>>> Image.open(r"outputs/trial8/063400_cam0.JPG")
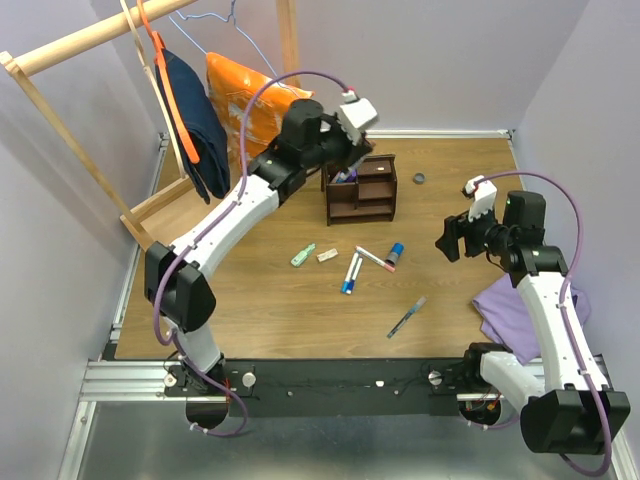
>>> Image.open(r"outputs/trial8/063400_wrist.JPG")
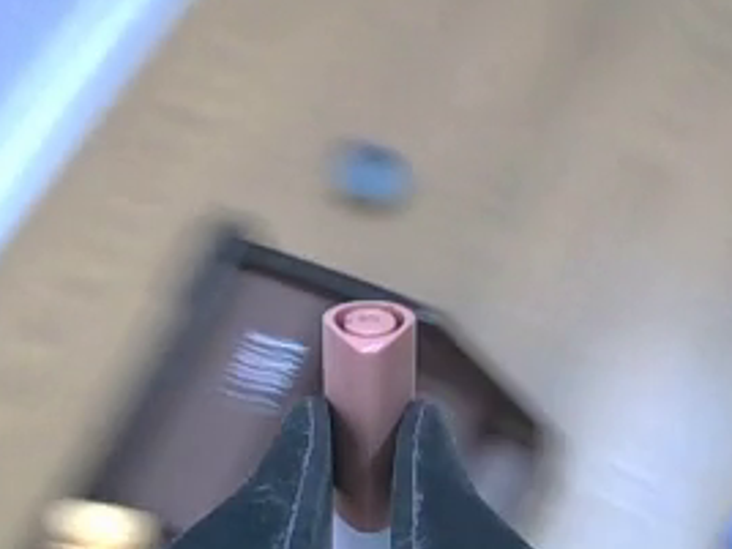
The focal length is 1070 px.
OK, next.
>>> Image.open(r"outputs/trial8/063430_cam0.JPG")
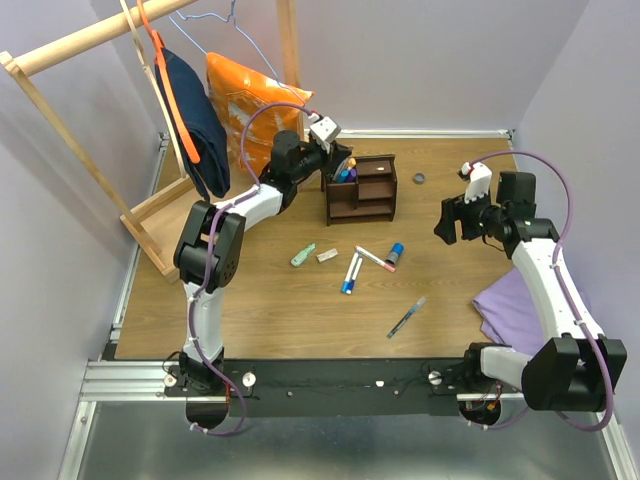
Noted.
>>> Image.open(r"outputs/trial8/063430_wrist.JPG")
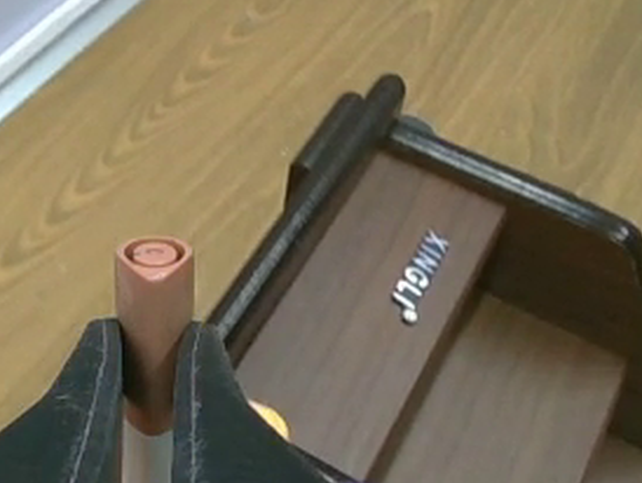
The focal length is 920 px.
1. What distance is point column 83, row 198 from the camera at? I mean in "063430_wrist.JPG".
Point column 83, row 198 sits about 0.414 metres away.
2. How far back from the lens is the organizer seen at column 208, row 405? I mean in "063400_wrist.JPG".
That's 0.372 metres.
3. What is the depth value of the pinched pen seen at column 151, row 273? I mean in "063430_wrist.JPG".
Maybe 0.136 metres.
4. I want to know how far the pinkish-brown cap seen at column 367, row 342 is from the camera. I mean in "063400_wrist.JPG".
Maybe 0.137 metres.
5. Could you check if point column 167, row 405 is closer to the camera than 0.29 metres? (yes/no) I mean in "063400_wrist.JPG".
no
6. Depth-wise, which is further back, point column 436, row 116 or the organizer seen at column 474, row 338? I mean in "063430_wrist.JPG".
Point column 436, row 116 is the farther one.
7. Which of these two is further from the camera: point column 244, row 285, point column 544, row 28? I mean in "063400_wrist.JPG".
Looks like point column 544, row 28.
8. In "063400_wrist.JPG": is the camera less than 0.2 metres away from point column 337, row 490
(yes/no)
yes
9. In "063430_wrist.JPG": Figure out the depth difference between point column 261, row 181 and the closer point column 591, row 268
Approximately 0.165 metres.
